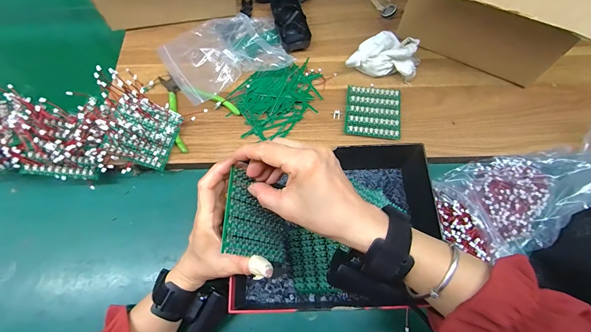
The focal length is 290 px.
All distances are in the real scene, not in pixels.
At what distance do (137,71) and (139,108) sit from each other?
13.0 centimetres

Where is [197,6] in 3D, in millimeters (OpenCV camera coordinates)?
(-168, -274, 497)

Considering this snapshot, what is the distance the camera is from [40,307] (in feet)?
1.252

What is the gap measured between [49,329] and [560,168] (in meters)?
0.696

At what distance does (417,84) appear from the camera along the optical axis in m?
0.474

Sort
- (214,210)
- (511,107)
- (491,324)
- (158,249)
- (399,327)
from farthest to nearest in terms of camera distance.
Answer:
(511,107) → (158,249) → (399,327) → (214,210) → (491,324)

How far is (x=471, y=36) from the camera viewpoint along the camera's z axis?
17.24 inches

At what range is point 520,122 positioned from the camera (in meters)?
0.448

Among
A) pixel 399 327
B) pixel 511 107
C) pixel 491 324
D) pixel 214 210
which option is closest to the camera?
pixel 491 324

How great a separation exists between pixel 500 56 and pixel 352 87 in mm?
230

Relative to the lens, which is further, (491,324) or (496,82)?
(496,82)

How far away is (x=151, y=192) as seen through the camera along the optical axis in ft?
1.432

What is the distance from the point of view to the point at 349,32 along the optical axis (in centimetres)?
51.9

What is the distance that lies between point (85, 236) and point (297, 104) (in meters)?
0.368

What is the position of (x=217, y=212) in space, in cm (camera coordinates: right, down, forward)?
(-8.0, 4.8, 29.8)

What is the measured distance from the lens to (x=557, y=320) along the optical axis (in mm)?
206

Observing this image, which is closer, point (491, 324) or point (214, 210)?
point (491, 324)

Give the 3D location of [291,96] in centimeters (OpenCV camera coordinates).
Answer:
(-0.7, -10.9, 45.8)

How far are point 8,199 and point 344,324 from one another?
0.522 m

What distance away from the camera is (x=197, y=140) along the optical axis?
44.6cm

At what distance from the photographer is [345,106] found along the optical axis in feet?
1.506

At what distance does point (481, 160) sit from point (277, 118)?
1.035 feet
